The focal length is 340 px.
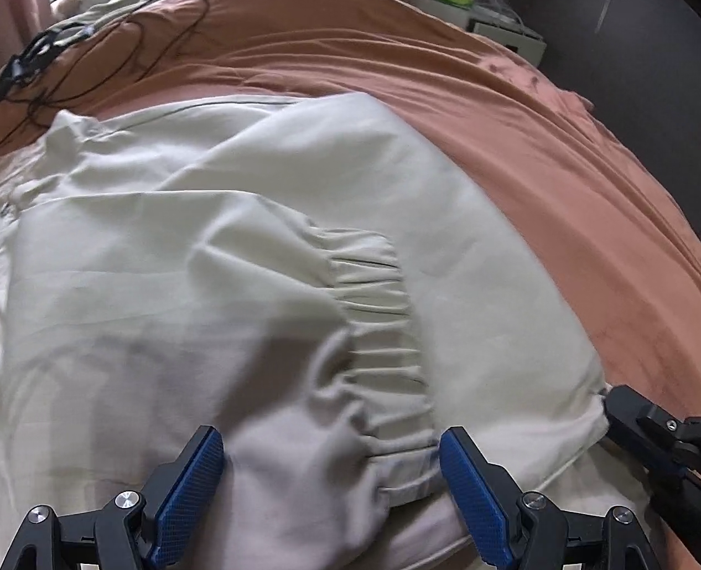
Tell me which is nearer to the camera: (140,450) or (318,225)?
(140,450)

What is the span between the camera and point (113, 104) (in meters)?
0.279

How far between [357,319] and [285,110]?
17.6 cm

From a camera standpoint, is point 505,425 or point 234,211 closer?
point 505,425

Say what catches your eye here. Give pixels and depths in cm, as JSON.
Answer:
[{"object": "orange-brown bedspread", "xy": [519, 138], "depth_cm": 26.9}, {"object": "large cream jacket", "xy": [193, 264], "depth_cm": 13.5}]

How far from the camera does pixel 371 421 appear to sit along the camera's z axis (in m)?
0.109

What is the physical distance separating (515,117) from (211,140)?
0.290 m

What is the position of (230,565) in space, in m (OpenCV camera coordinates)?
(-0.035, 0.082, 0.070)

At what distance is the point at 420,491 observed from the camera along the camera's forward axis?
0.324 ft

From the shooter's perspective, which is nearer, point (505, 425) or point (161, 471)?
point (161, 471)

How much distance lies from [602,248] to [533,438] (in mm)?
172

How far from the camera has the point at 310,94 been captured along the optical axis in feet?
0.901

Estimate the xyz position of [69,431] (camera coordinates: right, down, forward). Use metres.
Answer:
(-0.105, 0.050, 0.085)

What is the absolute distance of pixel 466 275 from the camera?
0.154m

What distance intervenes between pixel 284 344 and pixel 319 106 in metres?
0.188

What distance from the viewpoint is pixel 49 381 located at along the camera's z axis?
0.307 feet

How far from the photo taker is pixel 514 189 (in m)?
0.219

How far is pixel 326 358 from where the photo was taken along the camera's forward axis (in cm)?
11.9
